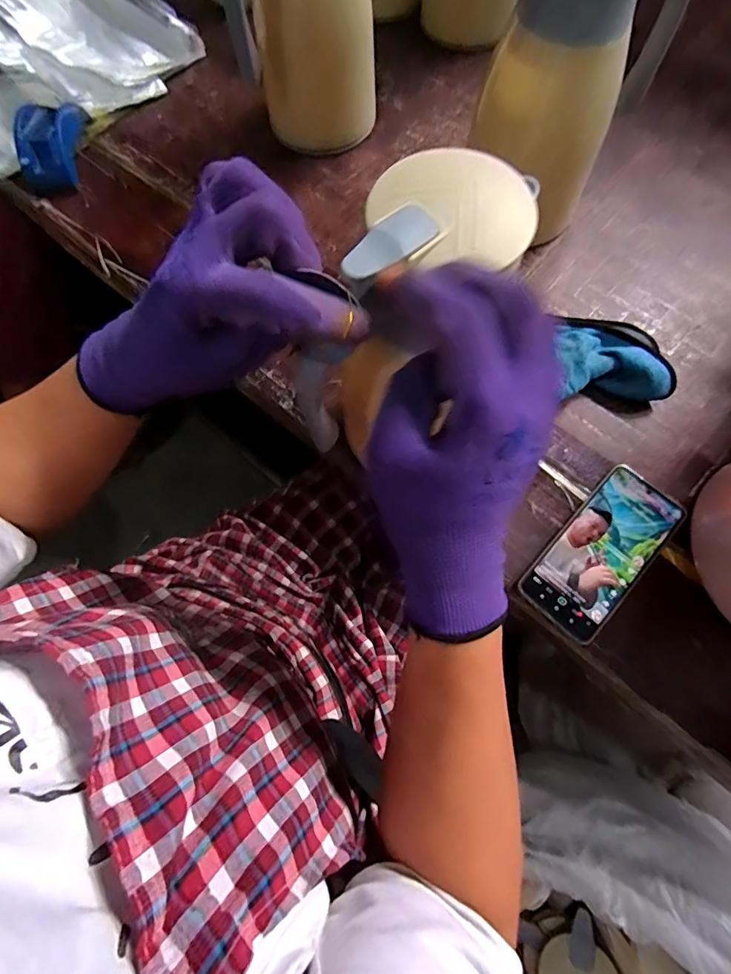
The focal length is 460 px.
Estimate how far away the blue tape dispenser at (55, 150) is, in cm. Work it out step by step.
Edge pixels: (47, 107), (47, 196)
Actual size across the view ≈ 11.3 cm
Size in the image = 196 - 107 = 89 px
Depth = focal length × actual size / size in the image = 460 × 11.3 / 89 = 58.4 cm
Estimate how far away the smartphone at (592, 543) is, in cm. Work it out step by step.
Edge pixels: (654, 487), (548, 618)
Actual size across the view ≈ 15.6 cm
Size in the image = √((654 - 548)² + (618 - 487)²) = 169 px
Depth = focal length × actual size / size in the image = 460 × 15.6 / 169 = 42.5 cm
